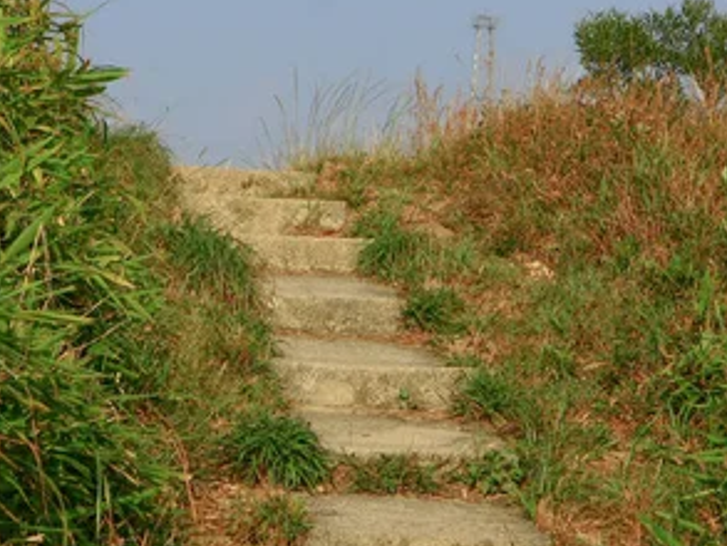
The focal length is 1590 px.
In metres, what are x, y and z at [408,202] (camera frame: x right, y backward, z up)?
(0.28, -9.97, 0.44)

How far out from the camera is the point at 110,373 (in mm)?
5605

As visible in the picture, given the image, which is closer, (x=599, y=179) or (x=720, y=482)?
(x=720, y=482)

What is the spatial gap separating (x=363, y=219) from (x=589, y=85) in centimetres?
173

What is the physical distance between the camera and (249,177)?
35.6ft

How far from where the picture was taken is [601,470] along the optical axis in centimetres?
653

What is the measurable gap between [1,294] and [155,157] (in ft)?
17.4

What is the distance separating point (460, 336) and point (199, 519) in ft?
8.03

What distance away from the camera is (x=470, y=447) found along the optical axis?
6694 mm

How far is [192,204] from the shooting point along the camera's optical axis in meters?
10.0

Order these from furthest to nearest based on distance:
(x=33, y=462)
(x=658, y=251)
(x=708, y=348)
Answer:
1. (x=658, y=251)
2. (x=708, y=348)
3. (x=33, y=462)

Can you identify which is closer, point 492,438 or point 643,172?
point 492,438

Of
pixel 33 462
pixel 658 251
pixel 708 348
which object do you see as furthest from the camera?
pixel 658 251

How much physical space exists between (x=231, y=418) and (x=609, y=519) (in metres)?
1.63

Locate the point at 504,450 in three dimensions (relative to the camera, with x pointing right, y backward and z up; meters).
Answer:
(0.59, -6.65, -0.74)

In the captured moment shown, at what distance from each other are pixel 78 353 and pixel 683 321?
2892 millimetres

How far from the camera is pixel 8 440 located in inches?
173

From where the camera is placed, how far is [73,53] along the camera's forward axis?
6.99m

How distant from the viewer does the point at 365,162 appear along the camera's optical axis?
10911 millimetres

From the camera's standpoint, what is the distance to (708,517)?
594 cm

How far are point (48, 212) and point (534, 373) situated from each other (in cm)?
277

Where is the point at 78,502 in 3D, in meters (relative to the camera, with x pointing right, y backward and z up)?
(-0.87, -4.82, -0.70)

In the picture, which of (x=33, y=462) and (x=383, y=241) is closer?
(x=33, y=462)
